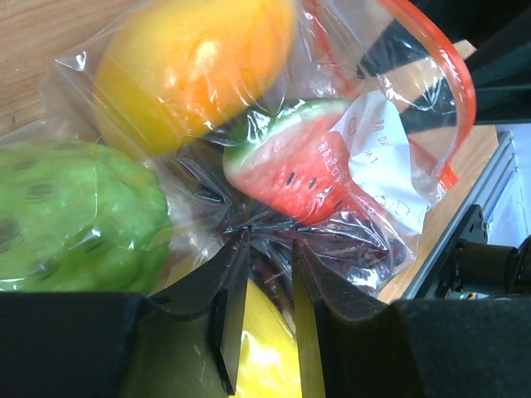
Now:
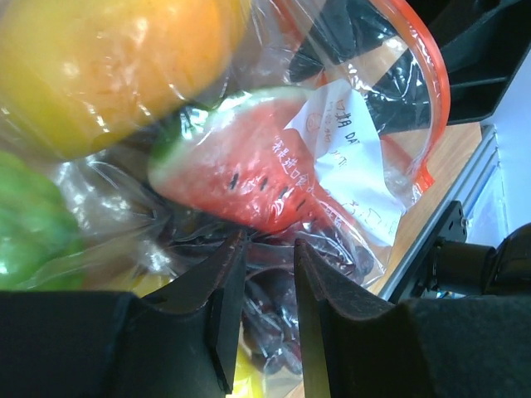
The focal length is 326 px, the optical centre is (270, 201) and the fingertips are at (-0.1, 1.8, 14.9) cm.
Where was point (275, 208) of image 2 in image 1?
[316, 201]
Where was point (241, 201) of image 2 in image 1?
[290, 194]
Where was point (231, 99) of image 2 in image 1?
[288, 107]
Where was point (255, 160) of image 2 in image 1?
[303, 160]
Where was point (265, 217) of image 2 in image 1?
[309, 209]
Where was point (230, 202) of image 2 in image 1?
[282, 196]
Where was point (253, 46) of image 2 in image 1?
[304, 61]
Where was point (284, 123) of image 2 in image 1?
[329, 128]
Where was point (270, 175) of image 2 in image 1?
[314, 172]
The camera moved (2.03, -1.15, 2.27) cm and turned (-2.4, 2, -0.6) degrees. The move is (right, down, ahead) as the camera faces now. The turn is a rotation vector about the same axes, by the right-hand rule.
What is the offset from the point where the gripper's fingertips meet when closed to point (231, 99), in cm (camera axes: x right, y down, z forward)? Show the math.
Match in image 1: (288, 107)
Lens distortion: small
Without the rotation = (288, 107) rotated by (2.4, -2, 0.6) degrees = (278, 92)
Disparity in x = 278 - 231 = 47 px
Pixels from centre = 278 - 270 = 8 px
Depth = (focal length × move right - pixels from centre × move ahead) / disparity = (326 × 2.03 - 8 × 2.27) / 47 = (661.78 - 18.16) / 47 = 643.62 / 47 = 13.7 cm
Right of the camera = (x - centre x) × depth / focal length = (231 - 270) × 13.7 / 326 = -1.6 cm
Down from the camera = (y - centre y) × depth / focal length = (99 - 201) × 13.7 / 326 = -4.3 cm
Offset = (right, down, depth) - fingertips = (-1.6, -4.3, 13.7) - (-0.1, 1.8, 14.9) = (-1.5, -6.1, -1.2) cm
If I closed now, would that point be between the fingertips? no
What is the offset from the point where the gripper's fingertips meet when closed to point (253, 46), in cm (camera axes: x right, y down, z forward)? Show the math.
Match in image 1: (304, 61)
Lens distortion: small
Without the rotation = (304, 61) rotated by (2.4, -2, 0.6) degrees = (295, 45)
Disparity in x = 295 - 253 = 42 px
Pixels from centre = 295 - 270 = 25 px
Depth = (focal length × move right - pixels from centre × move ahead) / disparity = (326 × 2.03 - 25 × 2.27) / 42 = (661.78 - 56.75) / 42 = 605.03 / 42 = 14.4 cm
Right of the camera ≈ -0.8 cm
Down from the camera ≈ -7.0 cm
Offset = (right, down, depth) - fingertips = (-0.8, -7.0, 14.4) - (-0.1, 1.8, 14.9) = (-0.7, -8.8, -0.5) cm
If I closed now, would that point be between the fingertips? no
